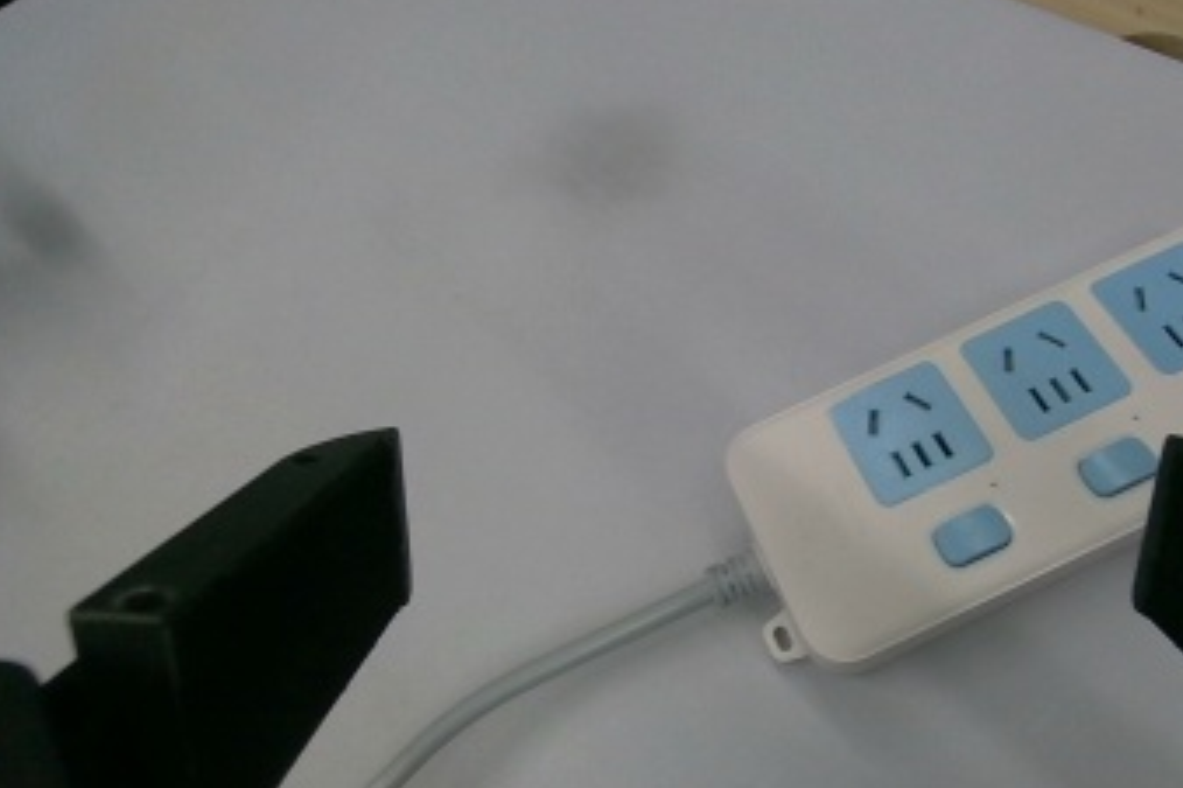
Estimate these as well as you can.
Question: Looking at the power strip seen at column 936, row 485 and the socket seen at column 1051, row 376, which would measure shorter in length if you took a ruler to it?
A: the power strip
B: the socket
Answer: B

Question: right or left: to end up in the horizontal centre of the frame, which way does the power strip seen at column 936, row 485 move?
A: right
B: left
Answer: B

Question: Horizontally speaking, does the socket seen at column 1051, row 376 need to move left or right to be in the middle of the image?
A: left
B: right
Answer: A

